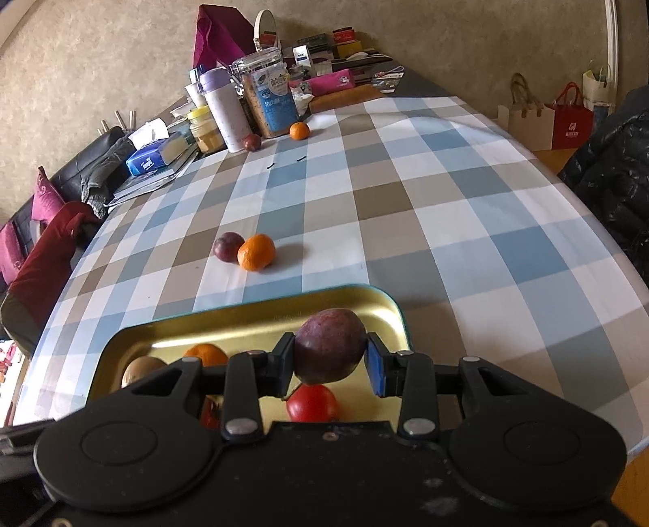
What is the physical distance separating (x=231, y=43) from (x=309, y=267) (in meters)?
0.950

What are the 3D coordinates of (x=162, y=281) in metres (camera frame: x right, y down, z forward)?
(-0.223, 0.021, 0.352)

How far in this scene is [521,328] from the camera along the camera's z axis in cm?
19.8

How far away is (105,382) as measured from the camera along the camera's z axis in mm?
234

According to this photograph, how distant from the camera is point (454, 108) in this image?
50.5 centimetres

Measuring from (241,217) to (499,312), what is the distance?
0.335m

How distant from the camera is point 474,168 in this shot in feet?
1.153

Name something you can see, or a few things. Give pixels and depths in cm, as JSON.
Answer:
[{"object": "purple plum", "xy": [329, 351], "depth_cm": 12.3}]

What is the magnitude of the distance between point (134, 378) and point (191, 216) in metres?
0.316

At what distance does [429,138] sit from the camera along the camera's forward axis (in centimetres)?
43.2

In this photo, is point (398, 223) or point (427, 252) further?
point (398, 223)

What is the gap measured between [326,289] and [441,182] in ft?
0.710

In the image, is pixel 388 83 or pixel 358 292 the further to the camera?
pixel 388 83

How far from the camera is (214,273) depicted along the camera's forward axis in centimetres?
33.5

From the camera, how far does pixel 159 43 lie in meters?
1.161

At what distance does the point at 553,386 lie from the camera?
15.9 centimetres

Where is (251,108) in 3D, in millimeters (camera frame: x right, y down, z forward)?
(-168, -328, 552)

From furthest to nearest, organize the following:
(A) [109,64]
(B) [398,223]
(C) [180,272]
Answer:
(A) [109,64], (C) [180,272], (B) [398,223]
